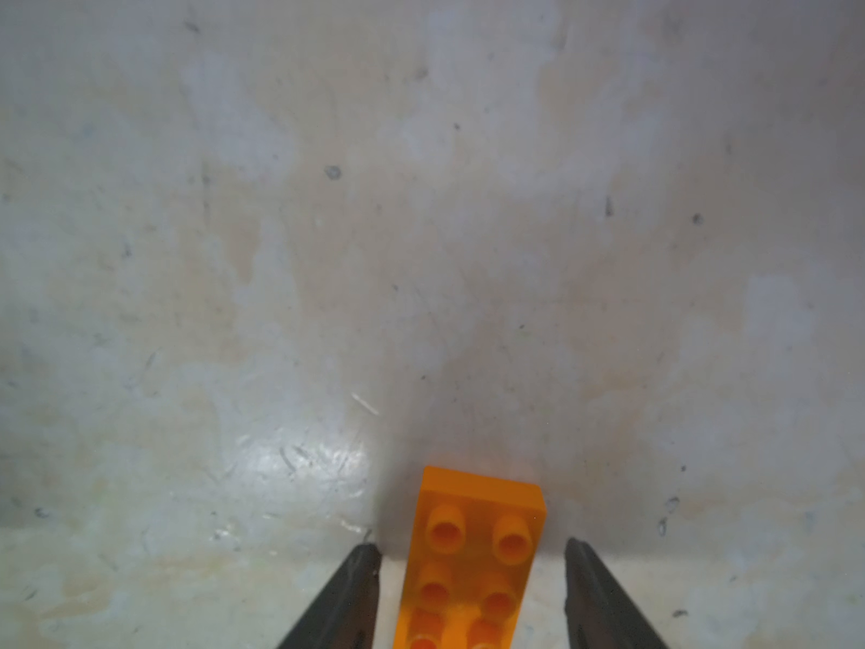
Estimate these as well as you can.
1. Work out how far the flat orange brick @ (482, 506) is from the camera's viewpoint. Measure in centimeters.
8.8 cm.
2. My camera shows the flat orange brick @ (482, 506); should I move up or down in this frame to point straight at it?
Up.
